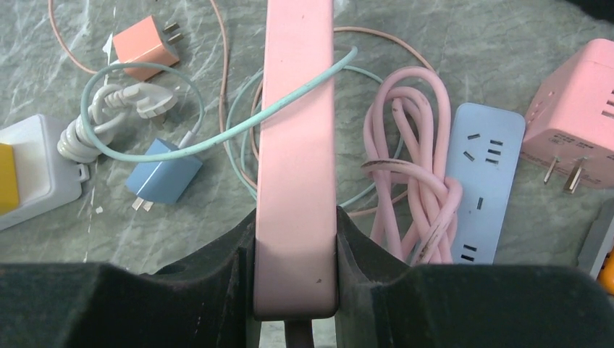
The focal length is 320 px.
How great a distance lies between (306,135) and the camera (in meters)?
0.110

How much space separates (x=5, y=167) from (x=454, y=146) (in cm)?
35.3

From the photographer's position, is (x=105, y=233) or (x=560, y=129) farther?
(x=105, y=233)

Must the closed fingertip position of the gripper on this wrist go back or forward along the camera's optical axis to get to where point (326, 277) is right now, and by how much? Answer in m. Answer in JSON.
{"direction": "back", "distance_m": 0.048}

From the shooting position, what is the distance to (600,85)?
0.169 metres

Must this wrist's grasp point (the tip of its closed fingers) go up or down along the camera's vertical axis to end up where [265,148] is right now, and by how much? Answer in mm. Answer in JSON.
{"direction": "up", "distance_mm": 27}

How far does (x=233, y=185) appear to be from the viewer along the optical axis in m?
0.261

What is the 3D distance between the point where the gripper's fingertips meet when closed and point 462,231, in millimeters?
112

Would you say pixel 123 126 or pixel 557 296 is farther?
pixel 123 126

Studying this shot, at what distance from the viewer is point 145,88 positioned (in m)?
0.251

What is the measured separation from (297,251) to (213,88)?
220 millimetres

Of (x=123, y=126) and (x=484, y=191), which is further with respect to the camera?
(x=123, y=126)

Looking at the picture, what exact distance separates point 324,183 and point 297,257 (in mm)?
26

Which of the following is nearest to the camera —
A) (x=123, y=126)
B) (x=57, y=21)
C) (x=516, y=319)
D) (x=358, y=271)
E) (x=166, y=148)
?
(x=516, y=319)

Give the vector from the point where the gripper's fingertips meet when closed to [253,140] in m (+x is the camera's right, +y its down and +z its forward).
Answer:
(-0.044, -0.046, 0.112)

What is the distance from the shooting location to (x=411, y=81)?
0.245 meters

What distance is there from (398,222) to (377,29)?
0.159 meters

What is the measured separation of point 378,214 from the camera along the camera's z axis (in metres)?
0.209

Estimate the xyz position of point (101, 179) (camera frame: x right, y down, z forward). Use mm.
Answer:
(-194, 6, 285)

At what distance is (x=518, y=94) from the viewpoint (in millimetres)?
232

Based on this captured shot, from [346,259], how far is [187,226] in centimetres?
21.1

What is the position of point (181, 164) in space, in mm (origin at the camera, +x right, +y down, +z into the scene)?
(-102, -7, 243)

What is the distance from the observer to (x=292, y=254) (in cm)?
10.2

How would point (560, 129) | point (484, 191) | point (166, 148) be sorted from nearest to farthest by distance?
point (560, 129) < point (484, 191) < point (166, 148)

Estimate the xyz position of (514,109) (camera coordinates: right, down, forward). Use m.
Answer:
(0.149, -0.046, 0.230)

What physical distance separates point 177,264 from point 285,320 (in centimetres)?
4.2

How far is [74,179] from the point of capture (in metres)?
0.279
